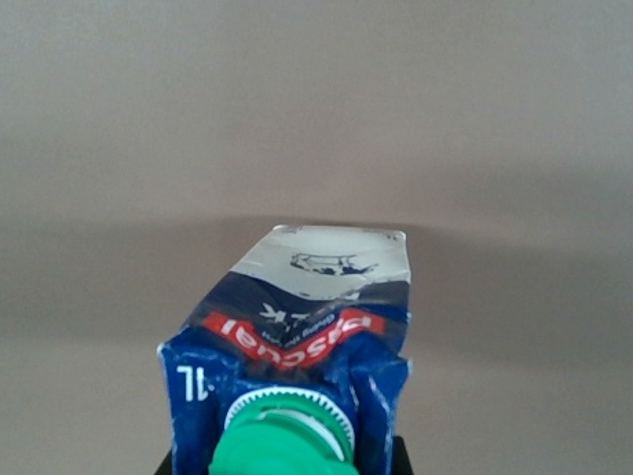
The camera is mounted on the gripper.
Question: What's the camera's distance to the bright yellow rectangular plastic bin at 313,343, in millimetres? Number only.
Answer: no bright yellow rectangular plastic bin in view

Question: Give the pixel coordinates of the milk.
Answer: 291,353

